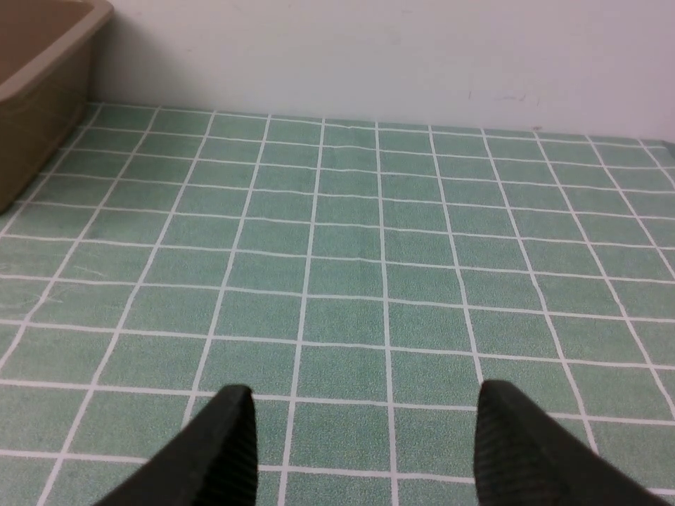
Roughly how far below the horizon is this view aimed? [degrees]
36 degrees
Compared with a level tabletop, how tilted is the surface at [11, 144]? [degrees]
70 degrees
